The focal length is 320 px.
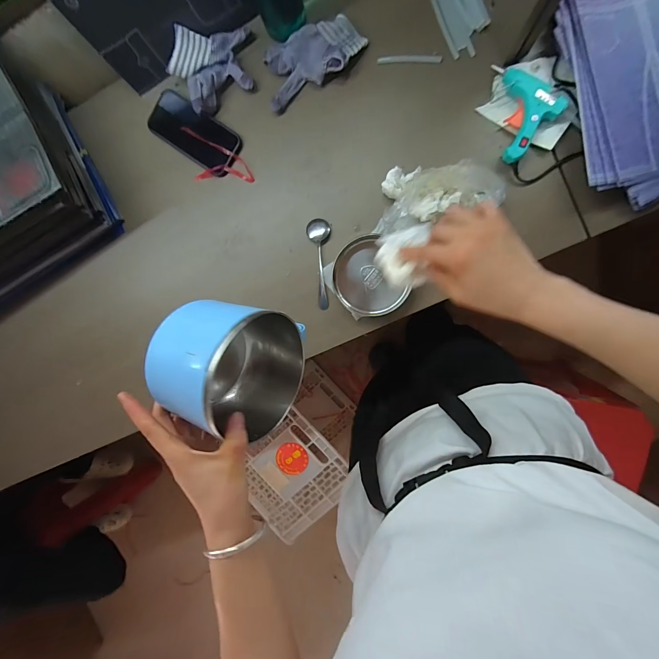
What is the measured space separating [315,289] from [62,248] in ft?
1.617

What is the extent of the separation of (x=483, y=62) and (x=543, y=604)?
67.0cm

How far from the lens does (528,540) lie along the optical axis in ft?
0.619

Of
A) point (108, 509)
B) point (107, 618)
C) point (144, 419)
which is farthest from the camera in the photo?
point (107, 618)

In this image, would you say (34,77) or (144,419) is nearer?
(144,419)

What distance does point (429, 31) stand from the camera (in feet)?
1.687

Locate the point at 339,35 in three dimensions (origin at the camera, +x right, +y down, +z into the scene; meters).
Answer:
(0.017, -0.470, 0.510)

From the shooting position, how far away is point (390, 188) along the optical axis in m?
0.509

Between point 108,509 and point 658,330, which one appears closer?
point 658,330

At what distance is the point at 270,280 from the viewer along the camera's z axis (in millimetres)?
578

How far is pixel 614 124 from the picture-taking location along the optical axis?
0.460 metres

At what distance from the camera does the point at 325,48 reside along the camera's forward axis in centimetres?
51.3

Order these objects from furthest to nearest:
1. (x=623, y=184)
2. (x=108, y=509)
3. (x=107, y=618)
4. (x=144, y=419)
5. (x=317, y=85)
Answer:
1. (x=107, y=618)
2. (x=108, y=509)
3. (x=317, y=85)
4. (x=623, y=184)
5. (x=144, y=419)

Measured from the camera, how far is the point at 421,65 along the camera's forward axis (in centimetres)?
52.2

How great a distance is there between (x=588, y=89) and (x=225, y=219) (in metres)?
0.595

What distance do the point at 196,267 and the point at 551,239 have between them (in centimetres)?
62.6

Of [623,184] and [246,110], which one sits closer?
[623,184]

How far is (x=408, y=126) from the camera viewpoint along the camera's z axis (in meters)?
0.535

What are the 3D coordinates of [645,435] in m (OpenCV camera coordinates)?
(0.759, 0.255, 0.766)

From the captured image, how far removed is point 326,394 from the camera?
138.5 centimetres

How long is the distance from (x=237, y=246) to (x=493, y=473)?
0.521 meters

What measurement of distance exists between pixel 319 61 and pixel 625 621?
27.49 inches

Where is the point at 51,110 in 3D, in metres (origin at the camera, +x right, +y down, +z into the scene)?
(-0.501, -0.395, 0.576)
